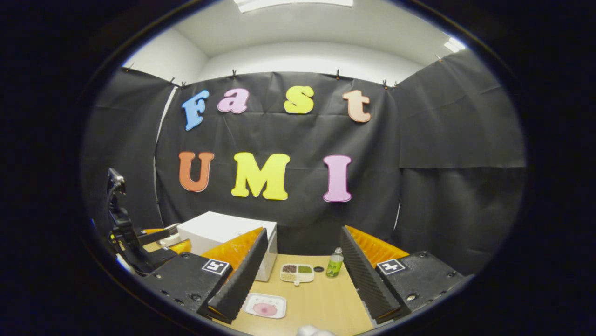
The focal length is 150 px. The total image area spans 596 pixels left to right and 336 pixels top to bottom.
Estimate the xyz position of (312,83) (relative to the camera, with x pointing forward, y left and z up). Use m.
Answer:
(0.902, -0.090, 0.724)

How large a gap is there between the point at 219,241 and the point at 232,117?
84.7 centimetres

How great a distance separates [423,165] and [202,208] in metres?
1.38

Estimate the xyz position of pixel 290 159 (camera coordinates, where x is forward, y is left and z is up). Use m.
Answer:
(0.897, 0.054, 0.086)

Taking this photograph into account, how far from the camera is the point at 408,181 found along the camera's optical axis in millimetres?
745

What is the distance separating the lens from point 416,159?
68.0 centimetres

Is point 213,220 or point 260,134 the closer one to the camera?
point 213,220

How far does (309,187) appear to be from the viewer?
877mm

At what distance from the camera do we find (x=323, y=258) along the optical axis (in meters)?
0.71

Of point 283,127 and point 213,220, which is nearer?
point 213,220

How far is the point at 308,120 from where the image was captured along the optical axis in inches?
35.14

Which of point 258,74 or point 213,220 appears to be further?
point 258,74

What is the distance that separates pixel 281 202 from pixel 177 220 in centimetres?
85.5

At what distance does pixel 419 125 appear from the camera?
0.63 metres

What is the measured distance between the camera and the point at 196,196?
79.9 centimetres

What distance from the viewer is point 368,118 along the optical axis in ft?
2.82

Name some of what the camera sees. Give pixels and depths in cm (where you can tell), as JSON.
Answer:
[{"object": "small green bottle", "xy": [334, 263], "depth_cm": 49.1}, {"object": "pink portion", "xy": [266, 306]}]

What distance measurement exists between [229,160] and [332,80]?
98.0cm
